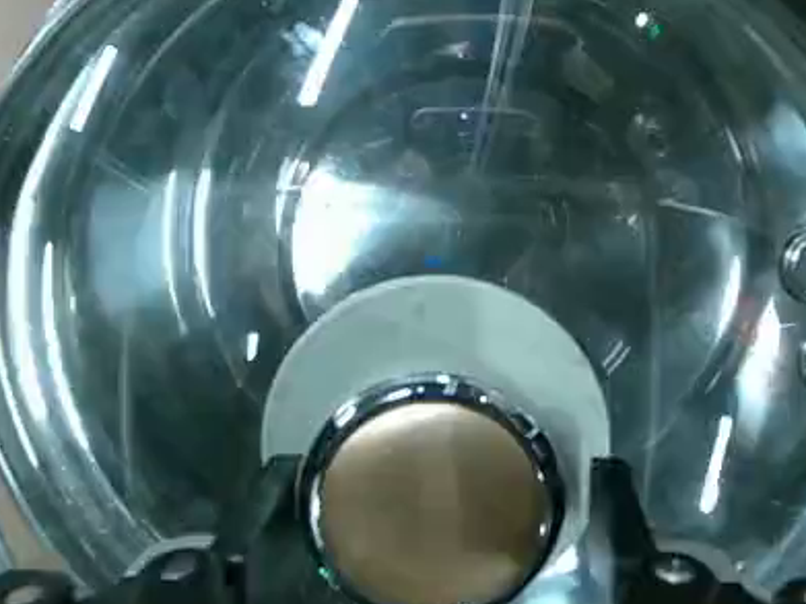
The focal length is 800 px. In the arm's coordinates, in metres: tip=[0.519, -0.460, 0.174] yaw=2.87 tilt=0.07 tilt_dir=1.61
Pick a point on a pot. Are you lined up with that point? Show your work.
Pot: at (456, 145)
Going straight down, the gripper lands at: (451, 493)
Error right in the image ≈ -0.001 m
Error up in the image ≈ 0.062 m
Image right, in the arm's axes = (cos(yaw), sin(yaw)) = (cos(2.87), sin(2.87)) = (-0.963, 0.268)
Image up, in the arm's axes = (-sin(yaw), cos(yaw)) = (-0.268, -0.963)
Move = error right × image right + error up × image up = -0.001 × (-0.963, 0.268) + 0.062 × (-0.268, -0.963) = (-0.016, -0.060) m
Goal = tip + move = (0.519, -0.460) + (-0.016, -0.060) = (0.503, -0.520) m
Length of the move = √((-0.016)² + (-0.060)²) = 0.062 m
Lined up (within 0.02 m)? 0.062 ≥ 0.02, so no
